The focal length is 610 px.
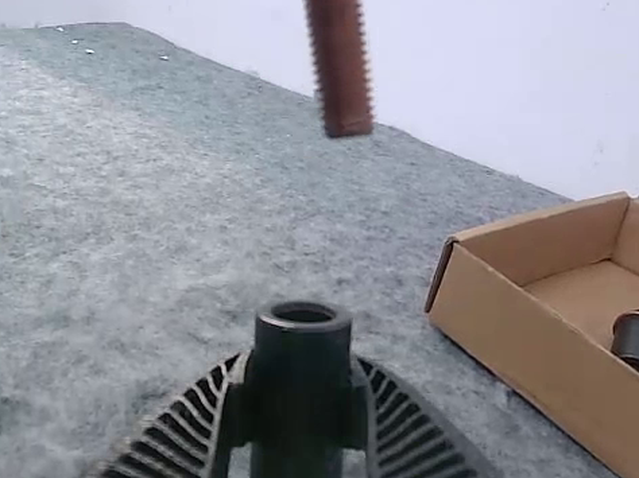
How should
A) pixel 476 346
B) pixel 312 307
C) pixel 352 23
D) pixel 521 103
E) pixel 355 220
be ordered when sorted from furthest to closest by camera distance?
1. pixel 521 103
2. pixel 355 220
3. pixel 476 346
4. pixel 312 307
5. pixel 352 23

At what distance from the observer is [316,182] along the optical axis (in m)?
0.38

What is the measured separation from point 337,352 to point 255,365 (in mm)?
17

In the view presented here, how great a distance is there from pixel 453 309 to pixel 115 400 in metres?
0.13

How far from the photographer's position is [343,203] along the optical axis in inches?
14.08

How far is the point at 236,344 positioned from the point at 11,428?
0.264 ft

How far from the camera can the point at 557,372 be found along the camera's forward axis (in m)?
0.22

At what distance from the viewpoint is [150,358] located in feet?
0.74

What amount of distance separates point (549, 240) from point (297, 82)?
31.0 centimetres

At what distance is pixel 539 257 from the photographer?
0.960 ft

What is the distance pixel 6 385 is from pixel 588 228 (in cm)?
26.7

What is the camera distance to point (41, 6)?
73.1 cm

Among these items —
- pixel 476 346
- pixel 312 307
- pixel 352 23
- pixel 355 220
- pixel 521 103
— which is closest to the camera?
pixel 352 23

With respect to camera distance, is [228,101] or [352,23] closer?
[352,23]

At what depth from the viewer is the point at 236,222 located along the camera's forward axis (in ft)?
1.05

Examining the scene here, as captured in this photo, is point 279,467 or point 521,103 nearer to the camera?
point 279,467

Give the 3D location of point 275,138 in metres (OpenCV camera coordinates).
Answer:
(-0.031, -0.072, 0.434)

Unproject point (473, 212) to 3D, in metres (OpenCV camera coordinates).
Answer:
(0.096, -0.017, 0.375)

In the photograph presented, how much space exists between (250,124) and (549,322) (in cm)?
29.2

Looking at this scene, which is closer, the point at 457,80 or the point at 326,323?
the point at 326,323

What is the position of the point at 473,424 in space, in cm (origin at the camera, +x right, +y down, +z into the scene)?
(5.6, 6.7, 21.8)

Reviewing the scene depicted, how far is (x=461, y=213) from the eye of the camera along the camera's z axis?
0.37 meters

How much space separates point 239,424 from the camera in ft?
0.38
